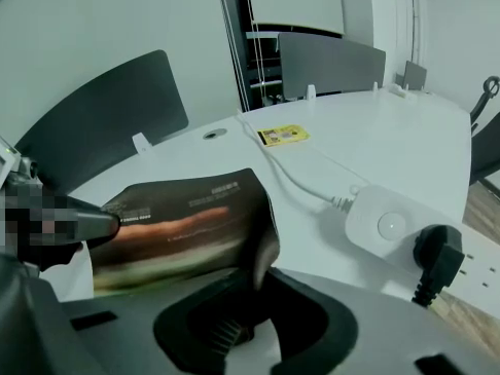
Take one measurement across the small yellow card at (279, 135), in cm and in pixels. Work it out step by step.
True span ≈ 9.7 cm
Edge pixels: (261, 138), (306, 131)
Span in the image = √((306 − 261)² + (138 − 131)²) = 46 px
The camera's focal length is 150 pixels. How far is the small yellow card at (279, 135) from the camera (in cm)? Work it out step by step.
Depth = focal length × true span ÷ span in the image = 150 × 9.7 ÷ 46 = 31.6 cm
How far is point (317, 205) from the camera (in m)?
0.171
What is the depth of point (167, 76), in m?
0.319
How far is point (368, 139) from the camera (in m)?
0.267
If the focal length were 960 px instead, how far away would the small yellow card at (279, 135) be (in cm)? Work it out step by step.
Depth = focal length × true span ÷ span in the image = 960 × 9.7 ÷ 46 = 202.4 cm
